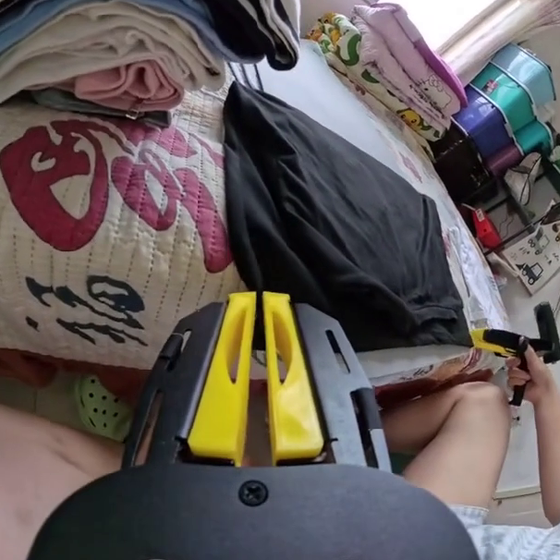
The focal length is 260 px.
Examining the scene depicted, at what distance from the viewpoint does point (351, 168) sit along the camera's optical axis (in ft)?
1.737

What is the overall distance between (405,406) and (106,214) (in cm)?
92.1

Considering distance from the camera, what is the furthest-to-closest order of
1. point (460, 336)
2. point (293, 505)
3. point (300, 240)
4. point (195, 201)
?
point (460, 336) > point (300, 240) > point (195, 201) > point (293, 505)

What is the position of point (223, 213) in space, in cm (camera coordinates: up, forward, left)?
(7.5, 28.3, 6.3)

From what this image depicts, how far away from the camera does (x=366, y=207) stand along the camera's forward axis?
0.501m

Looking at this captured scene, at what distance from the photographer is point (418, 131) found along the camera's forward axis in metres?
1.914

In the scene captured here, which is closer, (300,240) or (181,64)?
(181,64)

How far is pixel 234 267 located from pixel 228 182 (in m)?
0.114

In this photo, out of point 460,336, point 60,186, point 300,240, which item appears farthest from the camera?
point 460,336

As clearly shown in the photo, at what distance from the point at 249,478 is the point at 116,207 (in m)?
0.251

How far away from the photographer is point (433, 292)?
54.5 cm

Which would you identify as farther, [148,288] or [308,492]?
[148,288]

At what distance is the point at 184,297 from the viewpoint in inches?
10.08

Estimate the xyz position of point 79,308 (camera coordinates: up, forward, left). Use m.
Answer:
(-0.029, 0.223, 0.213)

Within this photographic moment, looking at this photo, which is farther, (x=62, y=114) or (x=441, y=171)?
(x=441, y=171)

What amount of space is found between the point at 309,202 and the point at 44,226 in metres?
0.313

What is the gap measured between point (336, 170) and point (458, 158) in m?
2.710

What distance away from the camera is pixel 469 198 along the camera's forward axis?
2636 millimetres

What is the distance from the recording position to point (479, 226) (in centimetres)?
234.6

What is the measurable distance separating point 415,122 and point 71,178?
246.1 cm

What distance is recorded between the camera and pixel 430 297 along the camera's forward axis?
1.702 ft

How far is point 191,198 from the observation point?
26.3cm

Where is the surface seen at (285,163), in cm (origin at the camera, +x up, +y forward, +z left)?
(17.3, 36.4, -1.0)
